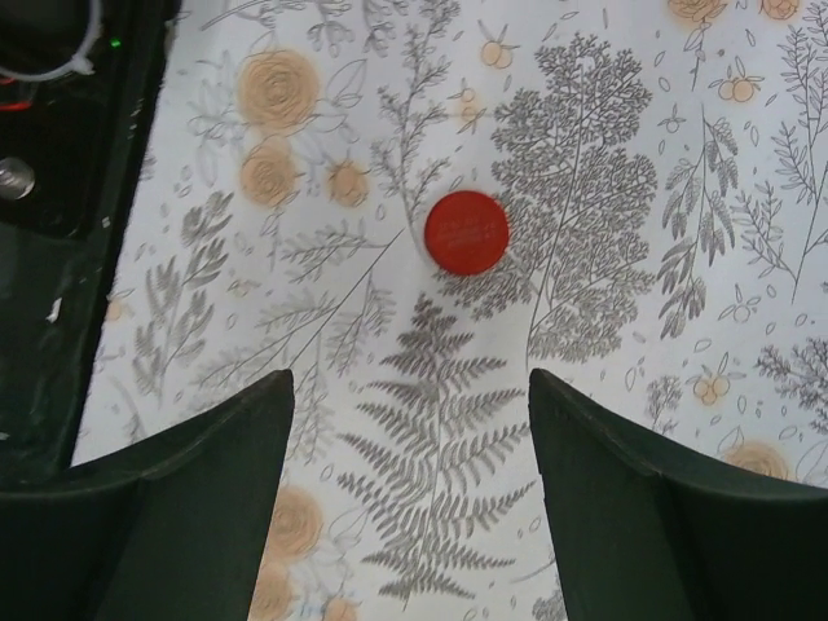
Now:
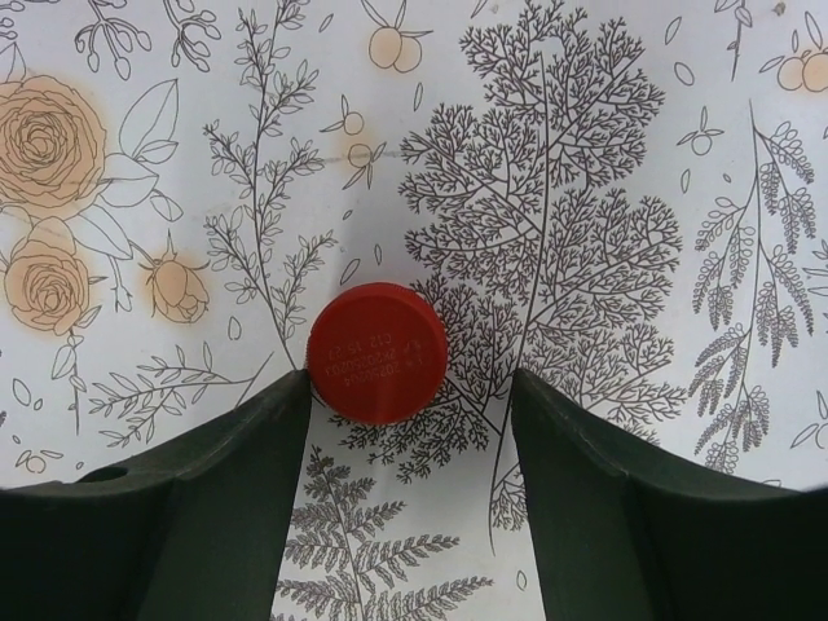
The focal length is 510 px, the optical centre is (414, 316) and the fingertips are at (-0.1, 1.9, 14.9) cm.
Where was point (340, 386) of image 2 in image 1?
[446, 247]
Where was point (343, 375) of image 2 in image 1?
[449, 240]
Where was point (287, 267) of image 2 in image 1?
[418, 177]
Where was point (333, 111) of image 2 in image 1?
[456, 87]
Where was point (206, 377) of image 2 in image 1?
[358, 241]
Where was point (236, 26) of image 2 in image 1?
[404, 32]
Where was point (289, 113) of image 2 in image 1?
[430, 85]
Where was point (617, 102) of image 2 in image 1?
[624, 97]
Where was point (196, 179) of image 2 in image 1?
[369, 119]
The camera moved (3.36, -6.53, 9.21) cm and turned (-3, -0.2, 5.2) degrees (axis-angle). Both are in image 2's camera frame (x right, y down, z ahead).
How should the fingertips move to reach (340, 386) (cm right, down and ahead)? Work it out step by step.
In image 1: (446, 247)
Lens distortion: small
Corrected for the turn = (446, 247) rotated by (3, 0.2, -5.2) degrees = (440, 217)
Parallax in y = 217 - 386 = -169 px
Pixels from centre = 217 - 316 = -99 px
Depth = (focal length * move down - pixels from centre * move ahead) / parallax = (510 * (-6.53) - (-99) * 9.21) / (-169) = (-3330.3 - (-911.79)) / (-169) = -2418.51 / (-169) = 14.3 cm
Right of the camera = (x - centre x) * depth / focal length = (340 - 414) * 14.3 / 510 = -2.1 cm
Down from the camera = (y - centre y) * depth / focal length = (386 - 316) * 14.3 / 510 = 2.0 cm
Offset = (right, down, depth) - fingertips = (-2.1, 2.0, 14.3) - (-0.1, 1.9, 14.9) = (-2.0, 0.1, -0.6) cm
Between the fingers? yes
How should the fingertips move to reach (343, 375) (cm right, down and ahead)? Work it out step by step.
In image 1: (449, 240)
Lens distortion: small
Corrected for the turn = (449, 240) rotated by (3, 0.2, -5.2) degrees = (443, 209)
Parallax in y = 209 - 375 = -166 px
Pixels from centre = 209 - 316 = -107 px
Depth = (focal length * move down - pixels from centre * move ahead) / parallax = (510 * (-6.53) - (-107) * 9.21) / (-166) = (-3330.3 - (-985.47)) / (-166) = -2344.83 / (-166) = 14.1 cm
Right of the camera = (x - centre x) * depth / focal length = (343 - 414) * 14.1 / 510 = -2.0 cm
Down from the camera = (y - centre y) * depth / focal length = (375 - 316) * 14.1 / 510 = 1.6 cm
Offset = (right, down, depth) - fingertips = (-2.0, 1.6, 14.1) - (-0.1, 1.9, 14.9) = (-1.9, -0.3, -0.8) cm
Between the fingers? yes
